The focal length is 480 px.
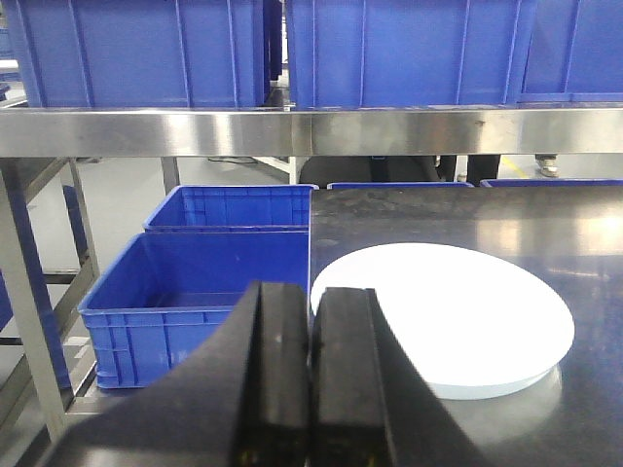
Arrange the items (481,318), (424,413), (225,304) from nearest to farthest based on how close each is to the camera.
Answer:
(424,413)
(481,318)
(225,304)

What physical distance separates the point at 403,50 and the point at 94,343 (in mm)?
751

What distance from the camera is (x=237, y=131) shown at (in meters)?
0.616

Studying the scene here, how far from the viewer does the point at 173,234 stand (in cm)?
120.6

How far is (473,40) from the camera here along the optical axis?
628 millimetres

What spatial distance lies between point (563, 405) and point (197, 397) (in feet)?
0.950

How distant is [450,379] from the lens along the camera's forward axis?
297 millimetres

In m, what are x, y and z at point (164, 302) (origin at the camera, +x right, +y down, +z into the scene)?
(-0.348, 0.228, 1.230)

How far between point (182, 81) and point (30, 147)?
21.4cm

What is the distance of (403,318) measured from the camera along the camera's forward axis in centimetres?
36.9

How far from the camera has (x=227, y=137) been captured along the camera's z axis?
2.030 ft

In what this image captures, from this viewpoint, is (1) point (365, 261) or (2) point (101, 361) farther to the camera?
(2) point (101, 361)

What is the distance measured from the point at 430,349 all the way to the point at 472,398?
0.148 feet

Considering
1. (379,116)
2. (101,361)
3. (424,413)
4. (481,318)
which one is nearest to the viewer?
(424,413)

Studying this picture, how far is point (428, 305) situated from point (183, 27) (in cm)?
46.8

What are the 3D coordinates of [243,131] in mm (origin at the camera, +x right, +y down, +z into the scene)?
(-74, -105, 616)

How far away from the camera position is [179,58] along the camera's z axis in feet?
2.066

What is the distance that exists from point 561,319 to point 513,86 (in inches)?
15.91

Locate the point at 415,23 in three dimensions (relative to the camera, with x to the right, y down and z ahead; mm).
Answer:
(145, -242, 615)

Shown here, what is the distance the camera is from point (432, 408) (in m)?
0.075

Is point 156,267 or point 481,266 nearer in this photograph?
point 481,266

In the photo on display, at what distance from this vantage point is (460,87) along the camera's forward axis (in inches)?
25.49

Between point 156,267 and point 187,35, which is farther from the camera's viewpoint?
point 156,267
